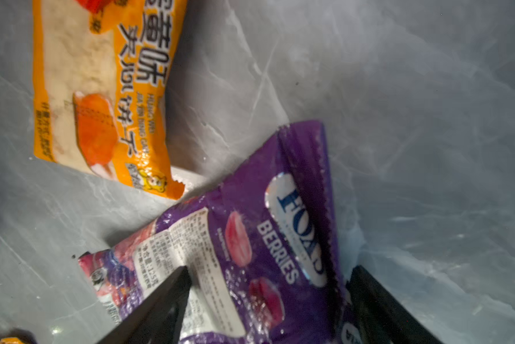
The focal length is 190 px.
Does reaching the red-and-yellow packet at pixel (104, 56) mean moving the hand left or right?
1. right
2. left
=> 2. left
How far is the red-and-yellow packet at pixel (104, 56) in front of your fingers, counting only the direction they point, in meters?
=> 0.026 m
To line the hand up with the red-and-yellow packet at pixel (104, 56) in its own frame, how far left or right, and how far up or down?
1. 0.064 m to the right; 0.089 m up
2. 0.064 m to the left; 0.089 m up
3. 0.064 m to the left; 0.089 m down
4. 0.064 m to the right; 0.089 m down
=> 2. 0.064 m to the left; 0.089 m up
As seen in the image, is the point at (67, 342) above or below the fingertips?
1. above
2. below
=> 2. below
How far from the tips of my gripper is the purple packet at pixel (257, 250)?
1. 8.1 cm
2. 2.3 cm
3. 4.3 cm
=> 2. 2.3 cm
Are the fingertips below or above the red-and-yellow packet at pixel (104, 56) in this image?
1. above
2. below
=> 2. below
